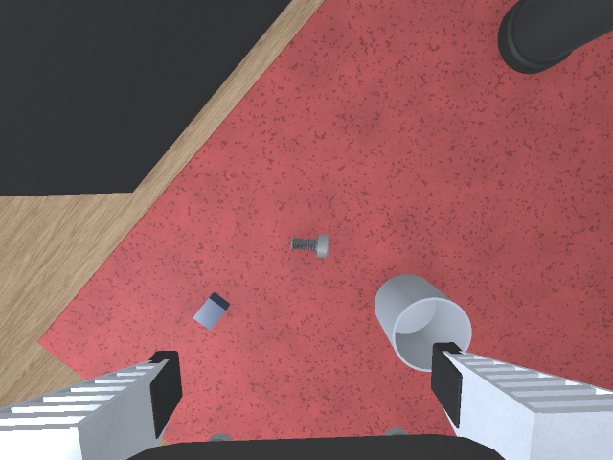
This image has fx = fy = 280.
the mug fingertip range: 35.0 centimetres
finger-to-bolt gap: 26.9 centimetres
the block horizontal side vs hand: Left
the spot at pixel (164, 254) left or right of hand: Left
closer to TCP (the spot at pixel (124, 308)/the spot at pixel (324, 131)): The spot at pixel (324, 131)
